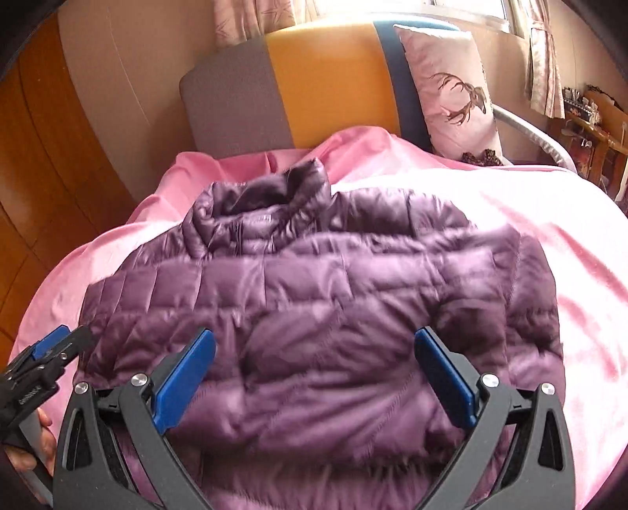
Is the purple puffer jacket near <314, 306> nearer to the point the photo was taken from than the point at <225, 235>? Yes
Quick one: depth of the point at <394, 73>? Approximately 24.0 inches
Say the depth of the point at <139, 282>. Approximately 7.9 inches
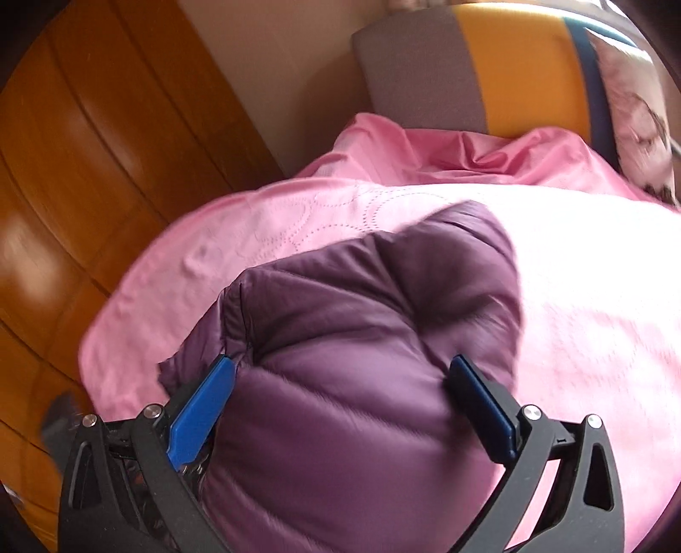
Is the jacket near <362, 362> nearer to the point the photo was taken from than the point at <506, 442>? No
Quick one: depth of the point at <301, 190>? Approximately 19.2 inches
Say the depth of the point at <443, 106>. Approximately 25.8 inches
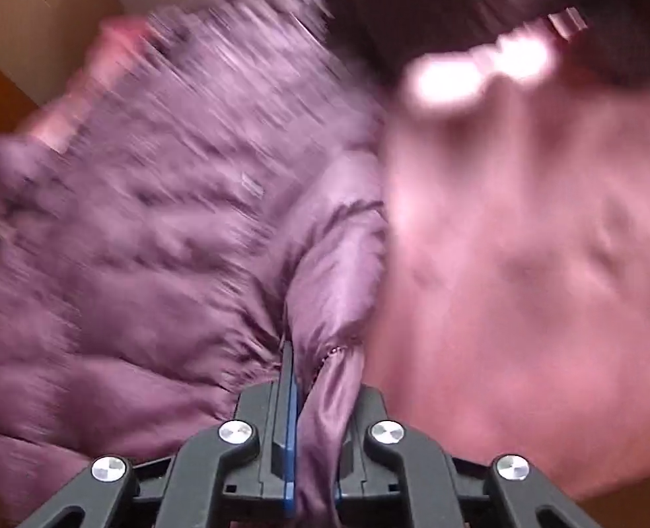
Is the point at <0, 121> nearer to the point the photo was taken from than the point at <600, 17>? No
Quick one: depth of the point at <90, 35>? Approximately 47.4 inches
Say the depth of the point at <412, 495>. Approximately 2.5 inches
